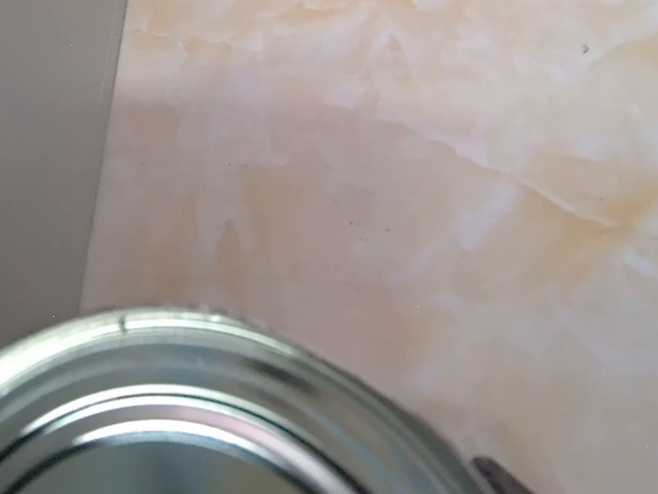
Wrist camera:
Range to the spot at pixel [104, 70], in mm? A rough figure will do. Write numbers in words.
Answer:
one hundred seventy-three millimetres
How far is the spot at pixel [618, 428] located from the spot at pixel [446, 7], in mm? A rough figure will do. Write numbers in words.
Answer:
one hundred twenty-nine millimetres
Checking: how far is the spot at pixel [104, 70] from the spot at pixel [476, 102], in mm? A rough figure will do. Write numbers in words.
Answer:
one hundred twenty-six millimetres
distance the spot at pixel [97, 127] and the spot at pixel [455, 115]
[mm] A rough figure will do. Write numbers in words.
Answer:
one hundred nineteen millimetres
What distance separates the spot at pixel [618, 428] from the camera, in mm? A rough figure will do. Write numbers in words.
Answer:
one hundred seventy-seven millimetres
Need depth of the spot at pixel [97, 127] from the camera. [mm] A rough figure will do. Write numbers in words.
Answer:
one hundred seventy-two millimetres
